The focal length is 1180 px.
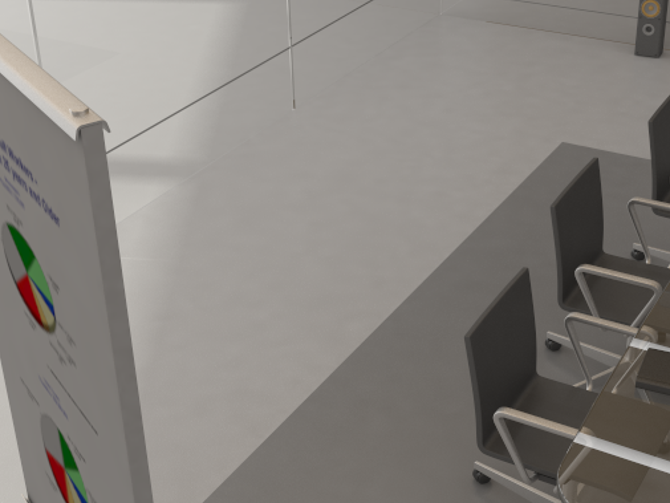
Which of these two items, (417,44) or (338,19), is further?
(417,44)

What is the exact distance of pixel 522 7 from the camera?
7.72m

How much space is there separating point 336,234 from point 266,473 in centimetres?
167

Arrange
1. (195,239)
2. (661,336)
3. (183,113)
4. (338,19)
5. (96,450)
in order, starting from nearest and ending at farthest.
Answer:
(96,450) → (661,336) → (195,239) → (183,113) → (338,19)

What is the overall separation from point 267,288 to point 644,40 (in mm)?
3397

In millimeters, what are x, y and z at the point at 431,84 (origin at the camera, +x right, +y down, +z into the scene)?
(575, -994, 6968)

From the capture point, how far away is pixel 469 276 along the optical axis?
5.05 meters

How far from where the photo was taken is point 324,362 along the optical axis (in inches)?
179

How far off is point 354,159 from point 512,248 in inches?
46.9

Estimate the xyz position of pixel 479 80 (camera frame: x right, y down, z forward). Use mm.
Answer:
(863, -1022, 6998)

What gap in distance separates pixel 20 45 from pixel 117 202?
1.02 metres

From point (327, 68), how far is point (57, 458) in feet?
16.7

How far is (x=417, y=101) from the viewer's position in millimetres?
6745

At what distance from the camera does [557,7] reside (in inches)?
299

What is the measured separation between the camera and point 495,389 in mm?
3434

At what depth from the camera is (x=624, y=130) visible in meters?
6.31

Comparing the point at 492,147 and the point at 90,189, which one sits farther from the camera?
the point at 492,147

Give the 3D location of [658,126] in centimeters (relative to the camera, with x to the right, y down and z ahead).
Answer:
(125, -48, 453)

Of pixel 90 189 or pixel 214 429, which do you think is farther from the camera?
pixel 214 429

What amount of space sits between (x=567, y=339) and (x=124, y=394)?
312 centimetres

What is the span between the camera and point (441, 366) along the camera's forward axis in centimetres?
449

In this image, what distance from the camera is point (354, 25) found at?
7.08m

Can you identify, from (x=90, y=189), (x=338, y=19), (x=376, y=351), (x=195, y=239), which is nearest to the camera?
(x=90, y=189)
